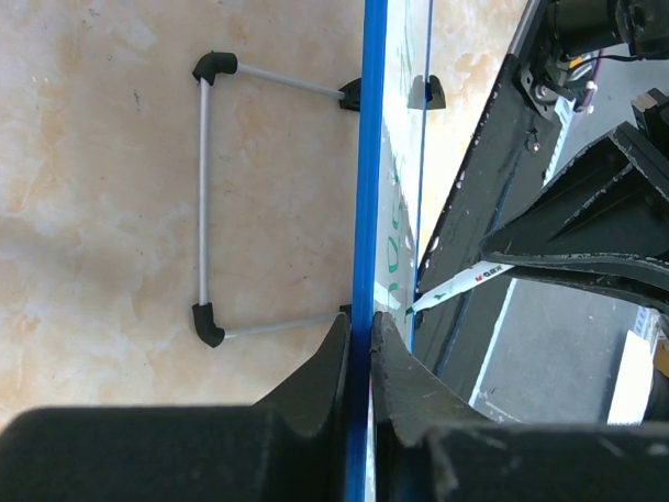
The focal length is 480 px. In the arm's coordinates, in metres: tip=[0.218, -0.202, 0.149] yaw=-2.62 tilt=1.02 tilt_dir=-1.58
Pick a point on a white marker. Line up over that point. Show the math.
White marker: at (486, 269)
Going straight down, the gripper lands at: (198, 290)
Error right in the image: about 0.109 m
Error up in the image: about 0.013 m
Image right, in the arm's axes = (cos(yaw), sin(yaw)) = (cos(-2.62), sin(-2.62)) = (-0.867, -0.498)
Image up, in the arm's axes = (-sin(yaw), cos(yaw)) = (0.498, -0.867)
Move = error right * image right + error up * image up = 0.109 * (-0.867, -0.498) + 0.013 * (0.498, -0.867) = (-0.088, -0.066) m
Goal = tip + move = (0.218, -0.202) + (-0.088, -0.066) = (0.130, -0.268) m
Distance to move = sqrt((-0.088)^2 + (-0.066)^2) = 0.110 m
Lined up to begin with (within 0.02 m)? 0.110 >= 0.02, so no
